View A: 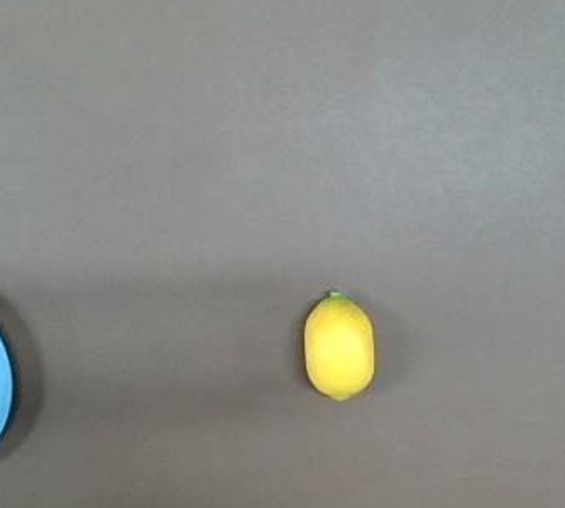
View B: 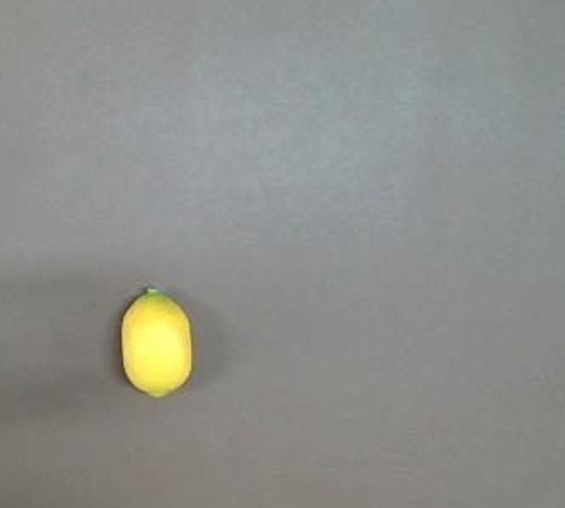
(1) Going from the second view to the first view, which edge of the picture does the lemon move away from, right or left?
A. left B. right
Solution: A
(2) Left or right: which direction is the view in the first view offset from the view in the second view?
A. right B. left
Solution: B
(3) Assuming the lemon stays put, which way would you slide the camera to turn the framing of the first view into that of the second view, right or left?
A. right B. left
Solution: A
